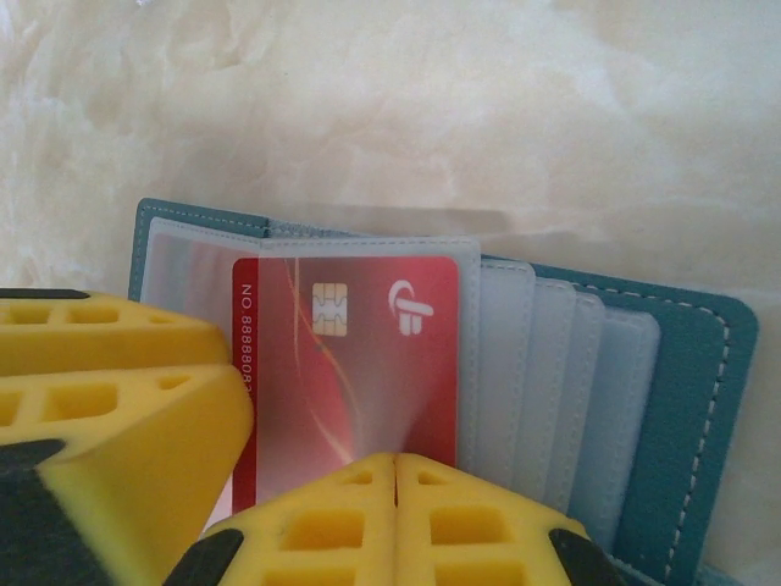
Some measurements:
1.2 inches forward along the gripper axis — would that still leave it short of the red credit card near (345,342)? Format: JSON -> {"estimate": false}
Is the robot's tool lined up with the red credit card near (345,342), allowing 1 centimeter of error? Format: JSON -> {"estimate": false}
